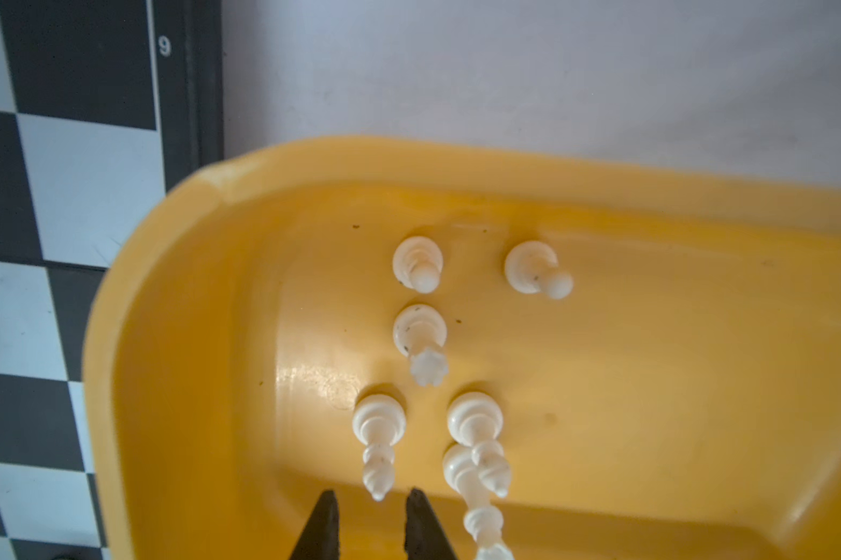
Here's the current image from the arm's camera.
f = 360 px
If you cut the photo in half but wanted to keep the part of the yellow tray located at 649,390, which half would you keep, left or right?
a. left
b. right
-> b
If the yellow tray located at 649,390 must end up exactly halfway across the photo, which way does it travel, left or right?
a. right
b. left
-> b
